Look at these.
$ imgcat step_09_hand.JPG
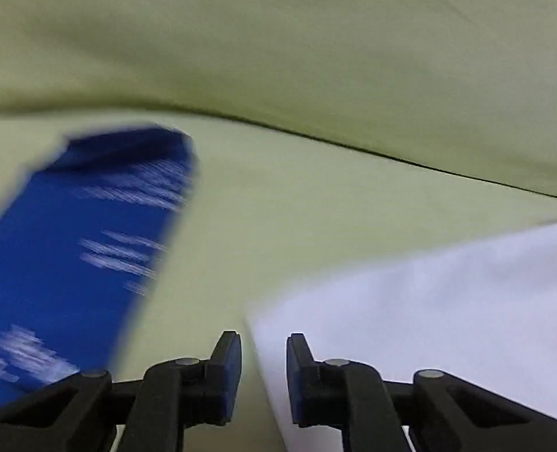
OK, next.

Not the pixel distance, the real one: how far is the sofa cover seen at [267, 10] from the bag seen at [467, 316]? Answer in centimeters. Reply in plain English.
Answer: Around 32.7 centimeters, point to point.
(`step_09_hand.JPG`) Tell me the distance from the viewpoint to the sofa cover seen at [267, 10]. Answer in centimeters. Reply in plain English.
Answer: That's 38.5 centimeters.
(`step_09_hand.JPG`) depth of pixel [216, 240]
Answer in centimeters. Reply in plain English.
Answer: It's 34.1 centimeters away.
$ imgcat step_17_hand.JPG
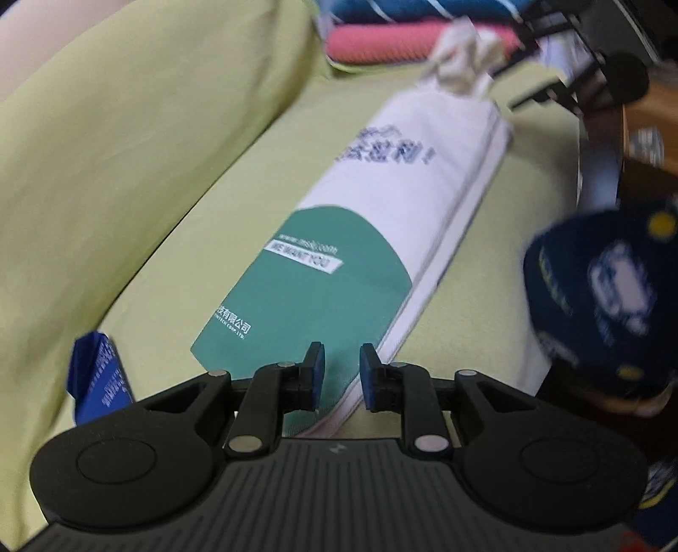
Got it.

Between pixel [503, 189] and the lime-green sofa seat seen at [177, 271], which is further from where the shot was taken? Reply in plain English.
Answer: The lime-green sofa seat seen at [177, 271] sits farther back.
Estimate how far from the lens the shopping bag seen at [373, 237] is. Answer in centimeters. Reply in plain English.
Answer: 25.8 centimeters.
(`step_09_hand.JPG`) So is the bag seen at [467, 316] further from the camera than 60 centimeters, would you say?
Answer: nope
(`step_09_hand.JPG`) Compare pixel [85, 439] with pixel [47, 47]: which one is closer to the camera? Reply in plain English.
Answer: Pixel [85, 439] is the nearer one.
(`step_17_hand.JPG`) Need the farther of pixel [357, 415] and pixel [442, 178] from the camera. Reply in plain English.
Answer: Pixel [442, 178], it's more distant.
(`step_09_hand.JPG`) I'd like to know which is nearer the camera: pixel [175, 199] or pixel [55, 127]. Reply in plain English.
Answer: Pixel [175, 199] is closer.
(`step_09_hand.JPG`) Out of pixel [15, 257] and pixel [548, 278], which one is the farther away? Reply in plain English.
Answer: Pixel [548, 278] is the more distant one.
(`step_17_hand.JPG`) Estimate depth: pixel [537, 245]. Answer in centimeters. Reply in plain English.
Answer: It's roughly 24.0 centimeters from the lens.
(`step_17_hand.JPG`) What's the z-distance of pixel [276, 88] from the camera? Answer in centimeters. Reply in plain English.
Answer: Pixel [276, 88] sits about 58.4 centimeters away.
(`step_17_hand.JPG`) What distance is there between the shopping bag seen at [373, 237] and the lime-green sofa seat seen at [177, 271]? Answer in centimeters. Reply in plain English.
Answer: Around 31.7 centimeters, point to point.
